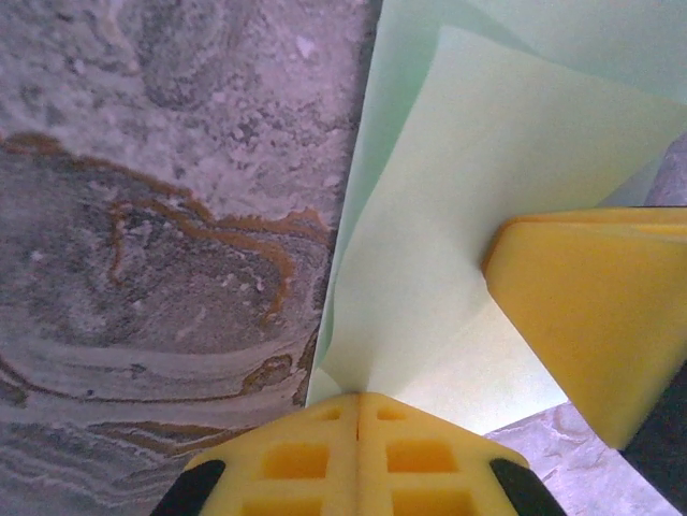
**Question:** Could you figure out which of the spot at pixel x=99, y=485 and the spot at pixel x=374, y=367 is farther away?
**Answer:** I'd go with the spot at pixel x=374, y=367.

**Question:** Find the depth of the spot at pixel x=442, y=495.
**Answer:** It's roughly 0.057 metres from the lens.

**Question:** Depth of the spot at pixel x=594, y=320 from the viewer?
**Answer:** Depth: 0.069 metres.

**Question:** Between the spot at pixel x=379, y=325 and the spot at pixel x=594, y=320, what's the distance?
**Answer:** Estimated: 0.038 metres.

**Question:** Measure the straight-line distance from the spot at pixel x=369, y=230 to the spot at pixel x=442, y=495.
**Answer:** Around 0.041 metres, point to point.

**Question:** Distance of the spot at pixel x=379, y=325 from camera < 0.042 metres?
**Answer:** nope

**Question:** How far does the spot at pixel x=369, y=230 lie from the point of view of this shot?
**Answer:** That's 0.073 metres.

